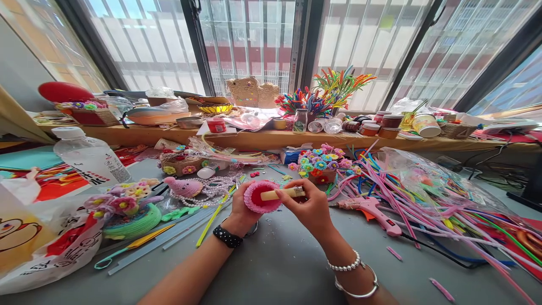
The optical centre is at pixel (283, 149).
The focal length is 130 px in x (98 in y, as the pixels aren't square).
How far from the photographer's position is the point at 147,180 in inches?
11.37

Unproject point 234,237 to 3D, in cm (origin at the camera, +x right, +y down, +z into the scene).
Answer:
(-7.8, 18.7, 21.5)

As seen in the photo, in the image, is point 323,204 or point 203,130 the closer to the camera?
point 323,204

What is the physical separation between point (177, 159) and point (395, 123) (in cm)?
78.9

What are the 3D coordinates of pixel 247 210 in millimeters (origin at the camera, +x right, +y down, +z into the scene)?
(-65, 147, 245)

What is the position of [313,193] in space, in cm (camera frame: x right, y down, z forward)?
(4.9, 9.0, 21.3)

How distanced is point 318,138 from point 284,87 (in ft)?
2.480

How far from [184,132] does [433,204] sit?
85.9 centimetres

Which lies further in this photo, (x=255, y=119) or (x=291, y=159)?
(x=255, y=119)

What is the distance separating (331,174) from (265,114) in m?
0.626

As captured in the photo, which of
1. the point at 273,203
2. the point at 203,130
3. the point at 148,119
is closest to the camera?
the point at 273,203

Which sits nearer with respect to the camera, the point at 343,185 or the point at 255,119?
the point at 343,185

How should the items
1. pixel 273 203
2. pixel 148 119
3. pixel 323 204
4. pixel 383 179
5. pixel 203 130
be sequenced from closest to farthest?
1. pixel 323 204
2. pixel 273 203
3. pixel 383 179
4. pixel 203 130
5. pixel 148 119

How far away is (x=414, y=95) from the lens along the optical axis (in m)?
1.052

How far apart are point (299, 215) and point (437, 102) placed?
1.676 meters

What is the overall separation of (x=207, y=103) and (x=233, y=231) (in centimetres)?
100.1

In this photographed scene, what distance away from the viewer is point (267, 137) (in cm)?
54.0

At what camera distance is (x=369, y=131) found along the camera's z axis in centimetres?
55.4

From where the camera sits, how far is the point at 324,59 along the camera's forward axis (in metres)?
0.882

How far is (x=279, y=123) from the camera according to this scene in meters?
0.601

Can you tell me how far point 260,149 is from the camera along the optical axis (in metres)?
0.633

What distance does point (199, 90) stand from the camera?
40.67 inches

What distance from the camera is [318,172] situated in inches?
16.02
